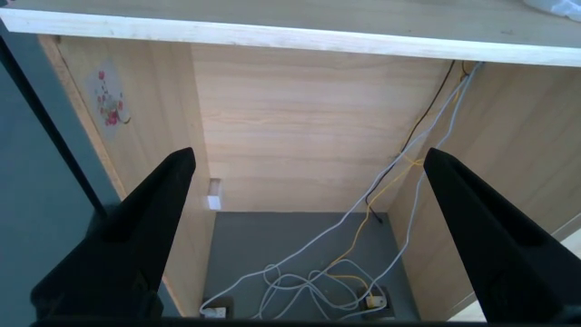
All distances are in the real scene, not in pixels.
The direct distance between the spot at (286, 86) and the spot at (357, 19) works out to 57.0 cm.
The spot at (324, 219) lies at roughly 123.0 cm from the camera.
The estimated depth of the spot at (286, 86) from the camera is 83.9 cm.
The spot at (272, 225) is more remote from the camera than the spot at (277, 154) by 18.1 cm.
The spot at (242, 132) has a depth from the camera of 93.7 cm.
